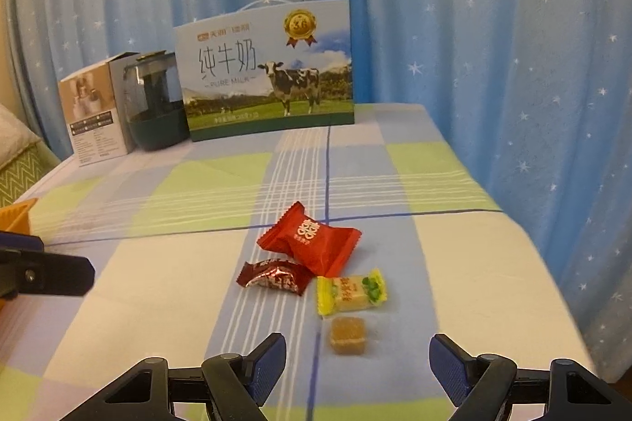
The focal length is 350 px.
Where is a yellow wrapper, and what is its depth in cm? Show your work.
Pixel: (346, 293)
Opposite edges: (316, 297), (385, 287)
Size in pixels = sqrt((385 - 316)**2 + (297 - 287)**2) = 70 px
True size ~ 4.6 cm
Depth = focal length * true size / size in pixels = 350 * 4.6 / 70 = 23.0 cm
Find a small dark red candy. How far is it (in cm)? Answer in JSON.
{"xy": [282, 274], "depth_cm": 23.6}
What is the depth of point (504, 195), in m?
0.725
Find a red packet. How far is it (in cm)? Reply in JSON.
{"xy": [323, 248], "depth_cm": 25.0}
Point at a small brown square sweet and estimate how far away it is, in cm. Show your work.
Pixel: (346, 330)
Opposite edges: (347, 316), (347, 354)
Size in pixels = 354 - 316 = 38 px
True size ~ 2.3 cm
Depth = focal length * true size / size in pixels = 350 * 2.3 / 38 = 21.2 cm
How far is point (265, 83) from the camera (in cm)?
46.1
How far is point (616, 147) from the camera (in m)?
0.604
